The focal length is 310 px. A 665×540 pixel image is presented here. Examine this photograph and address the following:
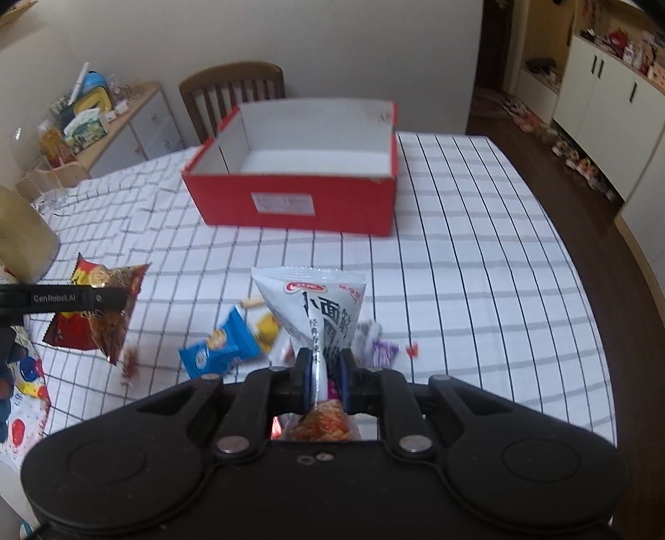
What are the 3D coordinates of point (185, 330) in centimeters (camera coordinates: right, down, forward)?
(-18.0, 6.0, 36.4)

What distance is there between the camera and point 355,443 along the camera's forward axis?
59mm

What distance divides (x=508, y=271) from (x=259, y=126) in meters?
0.483

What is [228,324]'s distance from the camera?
0.331 metres

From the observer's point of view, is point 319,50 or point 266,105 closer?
point 266,105

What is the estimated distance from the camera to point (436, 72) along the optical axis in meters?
0.983

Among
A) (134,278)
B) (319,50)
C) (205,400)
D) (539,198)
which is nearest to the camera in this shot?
(205,400)

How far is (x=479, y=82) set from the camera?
2258mm

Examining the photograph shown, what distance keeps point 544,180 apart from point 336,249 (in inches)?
77.91

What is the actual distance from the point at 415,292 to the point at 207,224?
32.7cm

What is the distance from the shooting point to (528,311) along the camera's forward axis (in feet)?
1.094

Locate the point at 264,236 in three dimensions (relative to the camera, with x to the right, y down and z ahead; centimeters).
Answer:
(-8.8, -6.6, 43.5)

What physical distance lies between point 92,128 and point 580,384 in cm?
129.1

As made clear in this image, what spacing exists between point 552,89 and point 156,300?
285.3 cm

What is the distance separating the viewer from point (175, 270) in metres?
0.418

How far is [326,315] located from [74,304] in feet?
0.591

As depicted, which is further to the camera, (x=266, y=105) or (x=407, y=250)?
(x=266, y=105)

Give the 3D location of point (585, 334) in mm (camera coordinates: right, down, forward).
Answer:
(349, 69, 302)

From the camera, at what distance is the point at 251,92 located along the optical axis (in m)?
1.026

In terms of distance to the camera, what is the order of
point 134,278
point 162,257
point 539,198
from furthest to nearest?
point 539,198 > point 162,257 > point 134,278

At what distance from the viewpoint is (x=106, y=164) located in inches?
27.57

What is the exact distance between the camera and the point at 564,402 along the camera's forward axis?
0.863 ft

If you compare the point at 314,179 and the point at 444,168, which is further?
the point at 444,168
